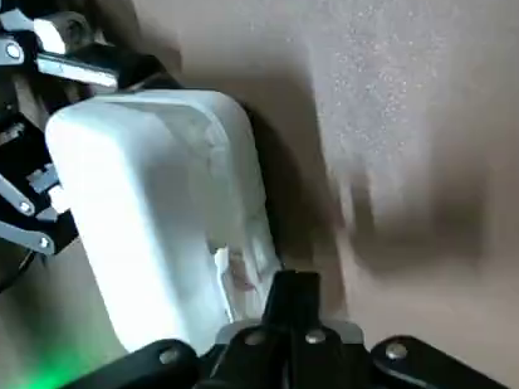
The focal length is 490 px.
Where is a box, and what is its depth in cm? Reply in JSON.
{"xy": [151, 199], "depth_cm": 14.7}
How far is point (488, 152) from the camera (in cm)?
12.8
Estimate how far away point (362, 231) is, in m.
0.16
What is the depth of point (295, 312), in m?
0.12
